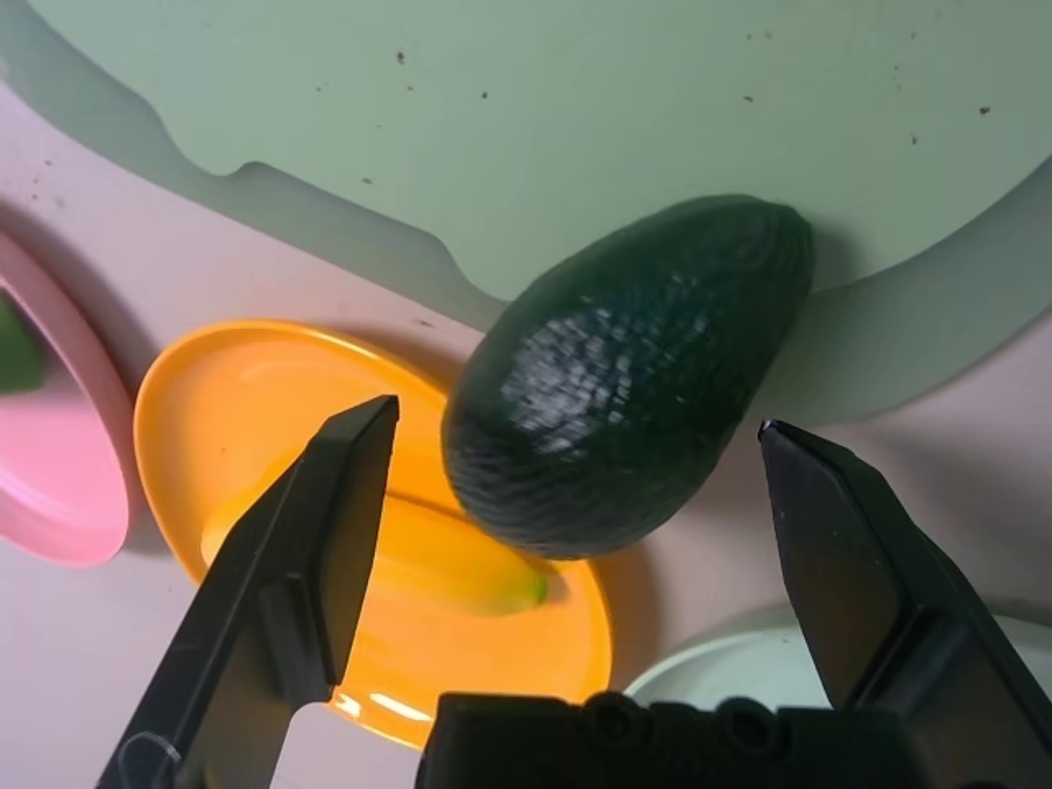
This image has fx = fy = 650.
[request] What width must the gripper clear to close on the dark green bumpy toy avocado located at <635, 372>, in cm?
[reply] 5.2
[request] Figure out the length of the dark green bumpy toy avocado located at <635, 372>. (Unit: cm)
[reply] 8.7
